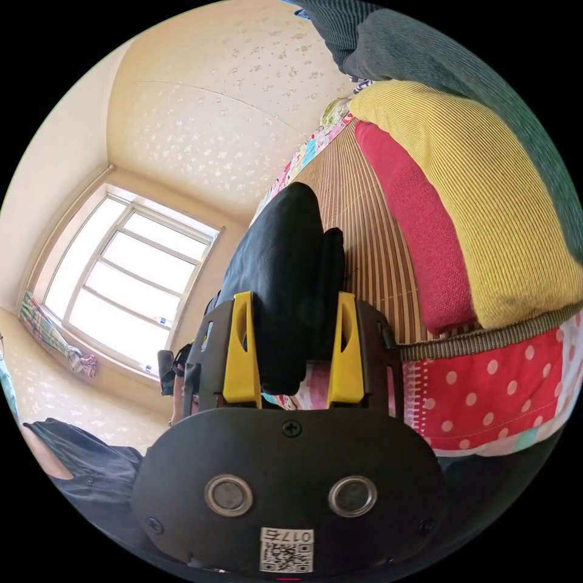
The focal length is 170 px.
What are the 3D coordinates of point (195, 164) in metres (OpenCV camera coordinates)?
(-0.998, -1.411, 1.329)

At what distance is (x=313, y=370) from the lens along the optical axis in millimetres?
176

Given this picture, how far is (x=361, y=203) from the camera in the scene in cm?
22.2

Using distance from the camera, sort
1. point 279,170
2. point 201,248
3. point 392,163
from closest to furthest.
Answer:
point 392,163, point 279,170, point 201,248

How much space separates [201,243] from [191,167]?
93.8cm

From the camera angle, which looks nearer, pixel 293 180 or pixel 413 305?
pixel 413 305

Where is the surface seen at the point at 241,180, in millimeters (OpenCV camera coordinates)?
(-506, -1231, 1519)

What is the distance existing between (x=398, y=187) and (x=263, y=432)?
15.6 cm

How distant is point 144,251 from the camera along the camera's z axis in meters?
1.516

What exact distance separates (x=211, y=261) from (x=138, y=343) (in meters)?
1.175

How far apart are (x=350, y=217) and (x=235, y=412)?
27.4 centimetres

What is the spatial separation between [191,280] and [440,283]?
2.037m

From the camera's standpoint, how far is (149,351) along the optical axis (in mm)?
1319

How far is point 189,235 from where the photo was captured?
1.852m

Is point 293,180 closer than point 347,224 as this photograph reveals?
No

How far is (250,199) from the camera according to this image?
1.738m

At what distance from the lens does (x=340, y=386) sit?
0.203 ft

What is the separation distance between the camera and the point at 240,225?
6.645 feet

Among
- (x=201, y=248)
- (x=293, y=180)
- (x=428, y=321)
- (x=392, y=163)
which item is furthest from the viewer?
(x=201, y=248)

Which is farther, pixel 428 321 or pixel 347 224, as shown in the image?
pixel 347 224

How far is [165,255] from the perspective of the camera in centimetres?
165.7

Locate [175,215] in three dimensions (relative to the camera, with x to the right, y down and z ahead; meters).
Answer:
(-1.386, -0.985, 1.676)

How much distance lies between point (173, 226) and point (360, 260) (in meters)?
2.335
